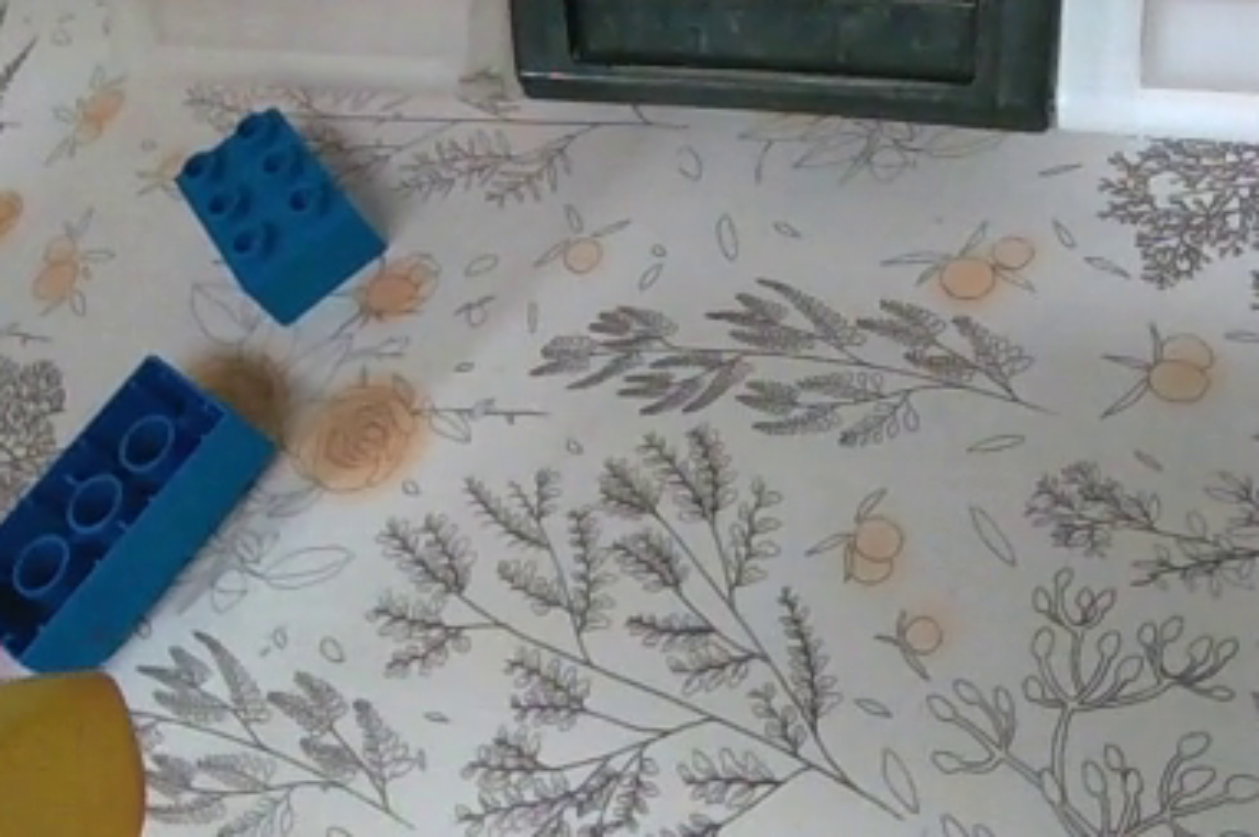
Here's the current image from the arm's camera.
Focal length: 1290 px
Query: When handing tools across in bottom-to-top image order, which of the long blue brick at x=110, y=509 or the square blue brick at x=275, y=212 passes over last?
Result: The square blue brick
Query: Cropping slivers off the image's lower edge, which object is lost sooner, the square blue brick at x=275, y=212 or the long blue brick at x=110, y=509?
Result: The long blue brick
